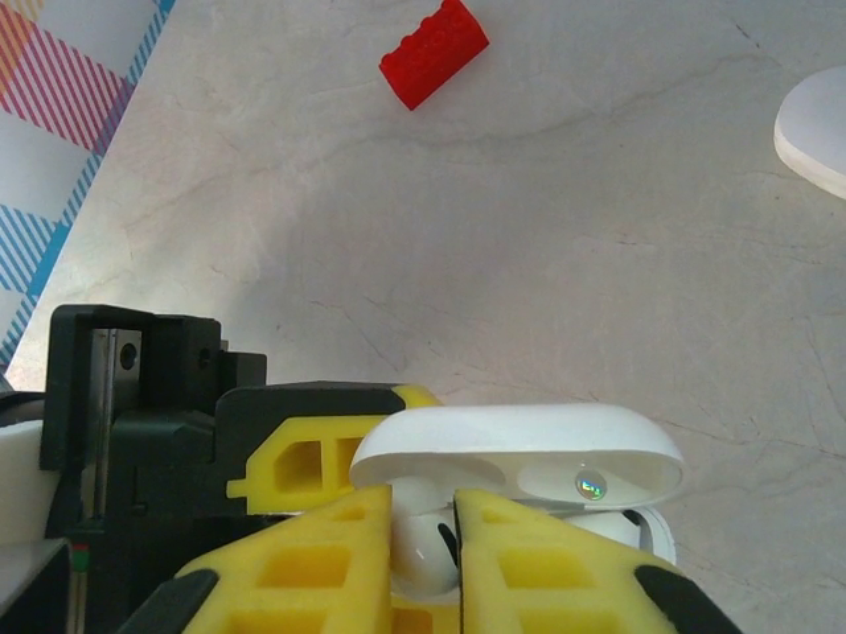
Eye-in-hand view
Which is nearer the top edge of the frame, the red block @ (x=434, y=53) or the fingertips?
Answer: the red block @ (x=434, y=53)
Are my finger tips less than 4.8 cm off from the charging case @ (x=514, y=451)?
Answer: yes
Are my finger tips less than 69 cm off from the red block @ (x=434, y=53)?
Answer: yes
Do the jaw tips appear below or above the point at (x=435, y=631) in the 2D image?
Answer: above
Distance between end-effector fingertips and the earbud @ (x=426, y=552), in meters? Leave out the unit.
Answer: 0.01
